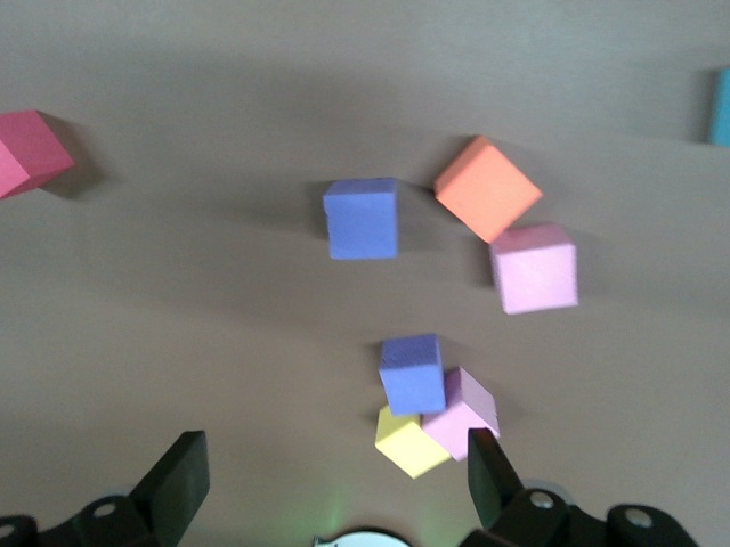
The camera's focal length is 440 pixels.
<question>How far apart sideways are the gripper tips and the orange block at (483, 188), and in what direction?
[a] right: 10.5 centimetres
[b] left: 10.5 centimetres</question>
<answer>[a]</answer>
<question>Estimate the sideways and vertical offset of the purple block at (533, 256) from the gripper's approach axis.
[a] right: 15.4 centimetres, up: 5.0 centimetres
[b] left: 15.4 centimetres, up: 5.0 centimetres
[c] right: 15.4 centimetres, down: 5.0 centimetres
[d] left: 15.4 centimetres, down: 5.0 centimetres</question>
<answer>[a]</answer>
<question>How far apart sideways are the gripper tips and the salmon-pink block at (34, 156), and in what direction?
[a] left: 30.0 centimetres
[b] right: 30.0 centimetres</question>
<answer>[a]</answer>
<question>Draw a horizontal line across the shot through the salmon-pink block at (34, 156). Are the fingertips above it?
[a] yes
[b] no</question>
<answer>[b]</answer>
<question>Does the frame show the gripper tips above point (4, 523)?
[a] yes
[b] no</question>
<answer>[a]</answer>
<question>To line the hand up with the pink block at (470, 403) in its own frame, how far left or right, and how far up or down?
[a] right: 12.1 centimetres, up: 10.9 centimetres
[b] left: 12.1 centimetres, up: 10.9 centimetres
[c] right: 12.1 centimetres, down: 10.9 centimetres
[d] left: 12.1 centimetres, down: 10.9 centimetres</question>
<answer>[c]</answer>
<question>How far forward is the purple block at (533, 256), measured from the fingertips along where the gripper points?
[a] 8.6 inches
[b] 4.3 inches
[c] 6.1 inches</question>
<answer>[a]</answer>
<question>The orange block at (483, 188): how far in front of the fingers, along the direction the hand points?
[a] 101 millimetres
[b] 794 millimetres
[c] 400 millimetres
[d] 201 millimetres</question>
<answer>[d]</answer>
